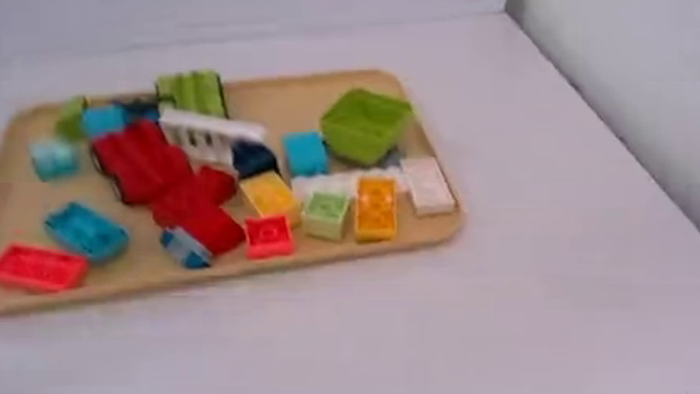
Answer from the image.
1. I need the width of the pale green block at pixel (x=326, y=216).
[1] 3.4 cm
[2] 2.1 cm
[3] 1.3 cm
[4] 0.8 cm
[1] 3.4 cm
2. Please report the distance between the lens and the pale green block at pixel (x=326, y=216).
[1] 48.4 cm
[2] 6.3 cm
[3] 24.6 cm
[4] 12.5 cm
[1] 48.4 cm
